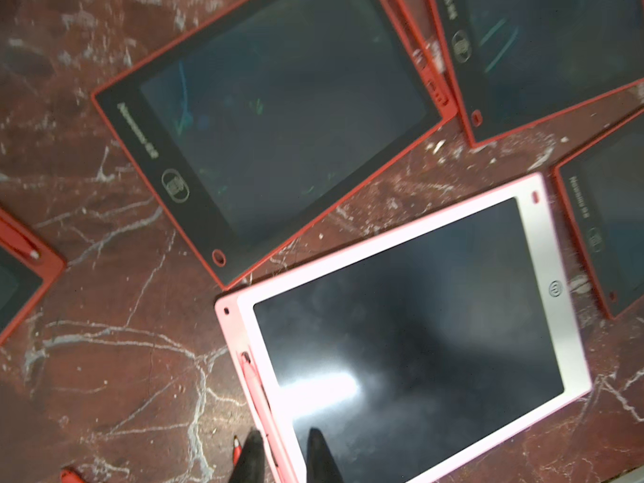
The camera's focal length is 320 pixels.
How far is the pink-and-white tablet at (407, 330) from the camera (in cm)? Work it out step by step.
Actual span ~ 19.0 cm
Opposite edges: (371, 238), (461, 464)
Span in the image = sqrt((461 - 371)**2 + (464 - 238)**2) = 243 px
Depth = focal length * actual span / span in the image = 320 * 19.0 / 243 = 25.0 cm
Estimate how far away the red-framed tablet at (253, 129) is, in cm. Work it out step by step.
Actual span ~ 22.5 cm
Opposite edges: (154, 194), (414, 24)
Span in the image = sqrt((414 - 154)**2 + (194 - 24)**2) = 311 px
Depth = focal length * actual span / span in the image = 320 * 22.5 / 311 = 23.2 cm
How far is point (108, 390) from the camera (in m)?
0.21
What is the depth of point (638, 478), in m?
0.30
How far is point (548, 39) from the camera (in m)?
0.26
